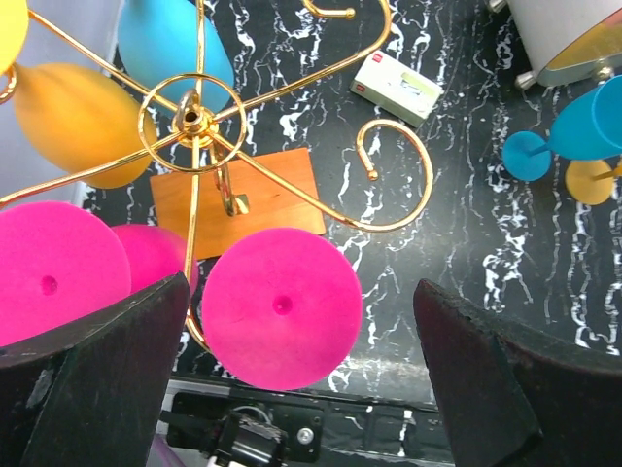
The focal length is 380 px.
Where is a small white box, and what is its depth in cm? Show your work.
Position in the image: (385, 82)
Edge pixels: (361, 68), (432, 108)
Apparent span = √((432 - 361)² + (108 - 68)²) = 81 px
Actual span ≈ 11.1 cm
Distance from the camera = focal length × actual span / apparent span = 380 × 11.1 / 81 = 52.1 cm
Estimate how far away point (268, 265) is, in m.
0.178
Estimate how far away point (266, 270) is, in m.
0.178
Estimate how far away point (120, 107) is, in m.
0.278
